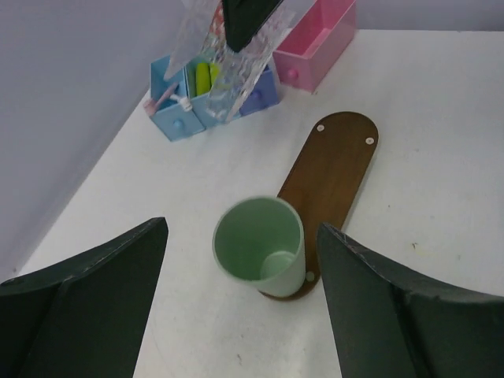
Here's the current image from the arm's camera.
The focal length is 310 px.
From the wrist camera, does the mint-green cup at <260, 248> show up left or right of the gripper? Answer: right
What advance is still needed to bring the fingertips level with the mint-green cup at <260, 248>? Answer: approximately 4.2 inches
